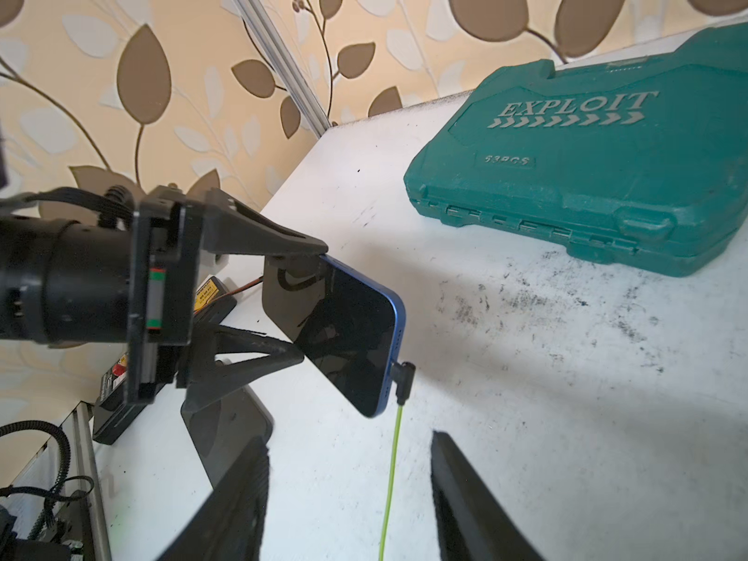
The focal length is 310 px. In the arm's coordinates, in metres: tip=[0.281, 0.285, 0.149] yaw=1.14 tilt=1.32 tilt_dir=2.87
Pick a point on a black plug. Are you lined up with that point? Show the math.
Black plug: pixel (402, 370)
Spot straight below the gripper: (474, 540)
Error right in the image ≈ 0.004 m
Error up in the image ≈ 0.054 m
Image right, in the arm's axes = (cos(yaw), sin(yaw)) = (cos(1.14), sin(1.14)) = (0.418, 0.909)
Image up, in the arm's axes = (-sin(yaw), cos(yaw)) = (-0.909, 0.418)
Move = error right · image right + error up · image up = 0.004 · (0.418, 0.909) + 0.054 · (-0.909, 0.418) = (-0.047, 0.026) m
New position = tip + move = (0.281, 0.285) + (-0.047, 0.026) = (0.234, 0.311) m
Length of the move = √((-0.047)² + 0.026²) = 0.054 m
Lined up (within 0.02 m)? 0.054 ≥ 0.02, so no
